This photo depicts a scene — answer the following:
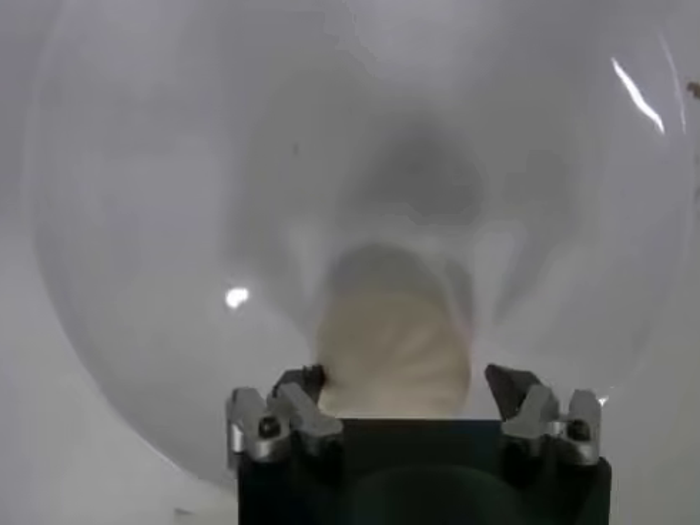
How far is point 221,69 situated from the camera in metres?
0.221

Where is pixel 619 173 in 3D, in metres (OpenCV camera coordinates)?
(0.150, -0.049, 0.247)

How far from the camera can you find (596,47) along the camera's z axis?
0.757 ft

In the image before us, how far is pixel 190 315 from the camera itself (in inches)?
9.48

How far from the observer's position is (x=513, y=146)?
243 millimetres

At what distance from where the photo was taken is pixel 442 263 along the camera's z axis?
0.250 meters

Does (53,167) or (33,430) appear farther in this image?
(33,430)

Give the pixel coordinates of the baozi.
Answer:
[394,333]

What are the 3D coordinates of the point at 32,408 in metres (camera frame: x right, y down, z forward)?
(-0.157, 0.073, 0.243)

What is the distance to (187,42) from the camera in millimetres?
214

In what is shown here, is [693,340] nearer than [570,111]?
No

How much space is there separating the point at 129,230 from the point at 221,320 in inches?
2.40

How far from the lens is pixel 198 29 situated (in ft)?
0.701

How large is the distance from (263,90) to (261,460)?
16.4cm

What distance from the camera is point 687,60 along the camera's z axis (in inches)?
9.63

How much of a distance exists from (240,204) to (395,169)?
0.262 ft

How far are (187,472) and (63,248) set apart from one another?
5.02 inches
